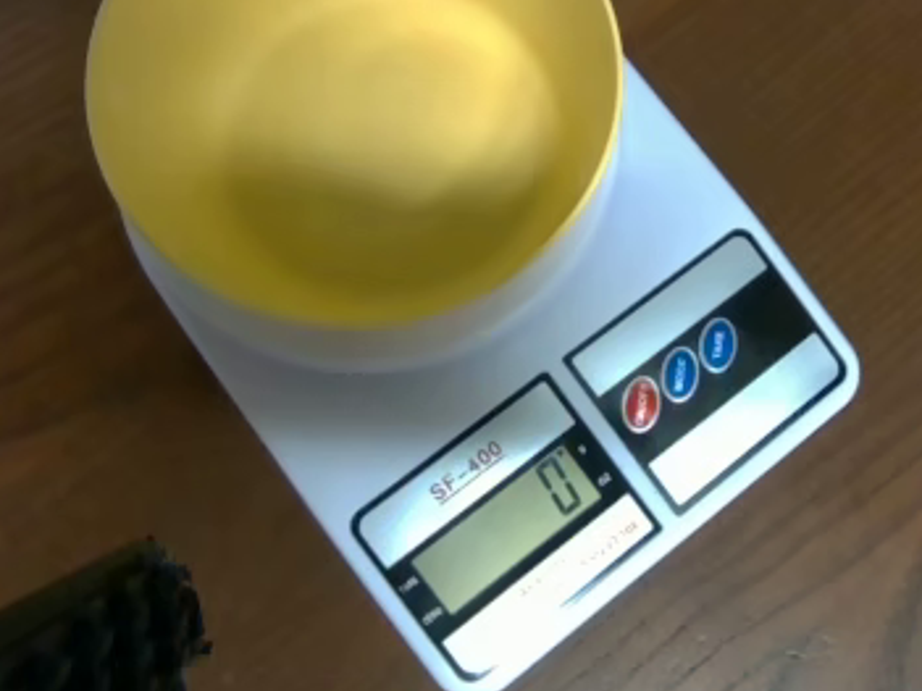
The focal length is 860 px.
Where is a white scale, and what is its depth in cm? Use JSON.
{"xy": [508, 471], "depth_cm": 23.6}
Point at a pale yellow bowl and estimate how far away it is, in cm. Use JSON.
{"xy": [355, 61], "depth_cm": 23.6}
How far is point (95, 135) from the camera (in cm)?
18.0
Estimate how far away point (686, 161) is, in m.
0.259
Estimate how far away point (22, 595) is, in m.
0.237
